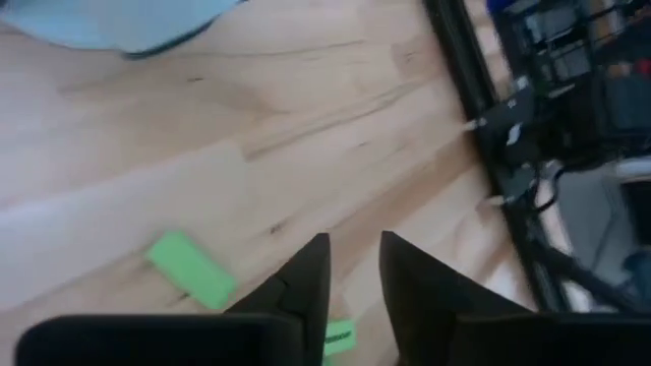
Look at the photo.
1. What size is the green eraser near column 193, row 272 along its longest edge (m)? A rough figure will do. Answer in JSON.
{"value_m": 0.06}
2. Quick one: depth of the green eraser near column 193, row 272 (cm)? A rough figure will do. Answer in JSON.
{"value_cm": 20}
